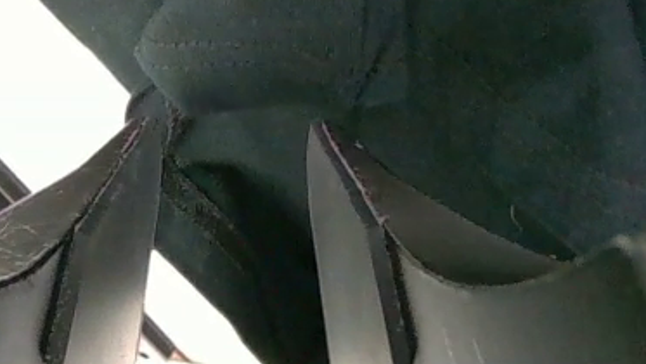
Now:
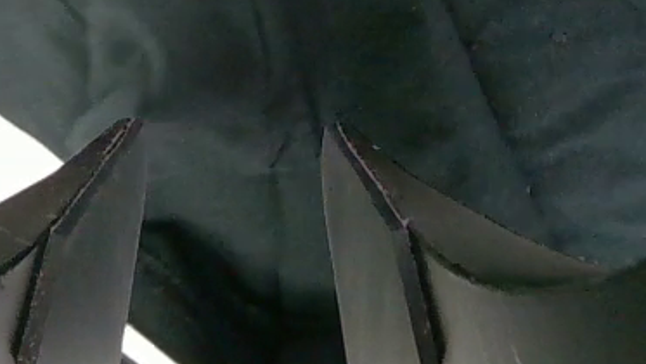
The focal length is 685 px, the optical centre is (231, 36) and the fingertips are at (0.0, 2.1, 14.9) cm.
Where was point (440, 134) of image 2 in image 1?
[569, 59]
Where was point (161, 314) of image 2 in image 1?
[211, 259]
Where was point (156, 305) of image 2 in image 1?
[206, 249]
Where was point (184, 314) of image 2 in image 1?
[235, 262]
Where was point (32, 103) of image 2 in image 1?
[100, 12]
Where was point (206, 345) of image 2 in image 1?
[257, 299]
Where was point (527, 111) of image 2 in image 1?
out of view
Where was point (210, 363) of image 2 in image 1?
[258, 319]
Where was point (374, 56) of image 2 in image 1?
out of view
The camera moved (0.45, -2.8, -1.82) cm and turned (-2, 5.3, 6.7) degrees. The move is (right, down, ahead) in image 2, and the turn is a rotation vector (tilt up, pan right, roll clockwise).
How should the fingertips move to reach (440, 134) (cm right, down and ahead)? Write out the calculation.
Same point in image 1: (569, 59)
Lens distortion: small
Without the rotation = (569, 59) rotated by (2, -5.3, -6.7) degrees = (493, 0)
Parallax in y = 0 − 134 = -134 px
Pixels from centre = 0 − 36 = -36 px
Depth = (focal length × move down − pixels from centre × move ahead) / parallax = (685 × (-2.8) − (-36) × (-1.82)) / (-134) = (-1918 − 65.52) / (-134) = -1983.52 / (-134) = 14.8 cm
Right of the camera = (x − centre x) × depth / focal length = (440 − 231) × 14.8 / 685 = 4.5 cm
Down from the camera = (y − centre y) × depth / focal length = (134 − 36) × 14.8 / 685 = 2.1 cm
Offset = (right, down, depth) − fingertips = (4.5, 2.1, 14.8) − (0.0, 2.1, 14.9) = (4.5, 0.0, -0.1) cm
Between the fingers? maybe
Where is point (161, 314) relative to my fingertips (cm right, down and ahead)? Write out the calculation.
Same point in image 1: (211, 259)
Lens distortion: small
Without the rotation = (211, 259) rotated by (2, -5.3, -6.7) degrees = (173, 238)
Parallax in y = 238 − 314 = -76 px
Pixels from centre = 238 − 36 = 202 px
Depth = (focal length × move down − pixels from centre × move ahead) / parallax = (685 × (-2.8) − 202 × (-1.82)) / (-76) = (-1918 − (-367.64)) / (-76) = -1550.36 / (-76) = 20.4 cm
Right of the camera = (x − centre x) × depth / focal length = (161 − 231) × 20.4 / 685 = -2.1 cm
Down from the camera = (y − centre y) × depth / focal length = (314 − 36) × 20.4 / 685 = 8.3 cm
Offset = (right, down, depth) − fingertips = (-2.1, 8.3, 20.4) − (0.0, 2.1, 14.9) = (-2.1, 6.2, 5.5) cm
Between the fingers? no
